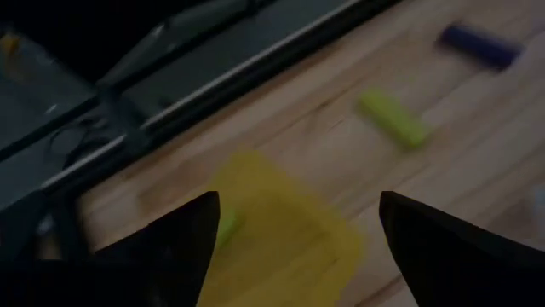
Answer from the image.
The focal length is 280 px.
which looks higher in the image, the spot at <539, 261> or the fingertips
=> the fingertips
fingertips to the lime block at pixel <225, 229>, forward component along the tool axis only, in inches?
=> 4.6in
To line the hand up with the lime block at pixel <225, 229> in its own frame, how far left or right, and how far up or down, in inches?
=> left: 2.2in / down: 3.7in
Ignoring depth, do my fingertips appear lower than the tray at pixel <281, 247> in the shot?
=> no
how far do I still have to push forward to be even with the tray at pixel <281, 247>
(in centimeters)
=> 11.0cm
